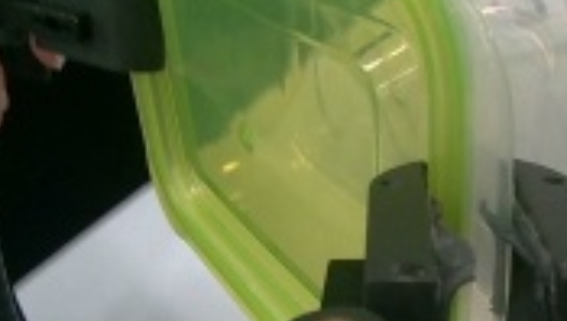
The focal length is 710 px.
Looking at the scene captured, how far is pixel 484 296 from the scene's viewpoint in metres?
0.093

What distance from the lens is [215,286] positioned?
0.487 metres

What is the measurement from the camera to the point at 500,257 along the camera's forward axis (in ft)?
0.296

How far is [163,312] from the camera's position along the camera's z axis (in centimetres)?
49.3

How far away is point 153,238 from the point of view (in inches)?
22.01

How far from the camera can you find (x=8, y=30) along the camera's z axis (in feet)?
0.718

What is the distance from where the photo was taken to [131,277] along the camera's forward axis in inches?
21.17

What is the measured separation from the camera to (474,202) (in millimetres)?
91

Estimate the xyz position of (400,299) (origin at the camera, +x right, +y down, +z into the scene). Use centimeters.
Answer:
(1.2, 1.5, 7.2)

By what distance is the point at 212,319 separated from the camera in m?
0.467

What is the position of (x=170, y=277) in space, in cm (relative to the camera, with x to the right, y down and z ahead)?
(-7.7, 8.3, 51.7)
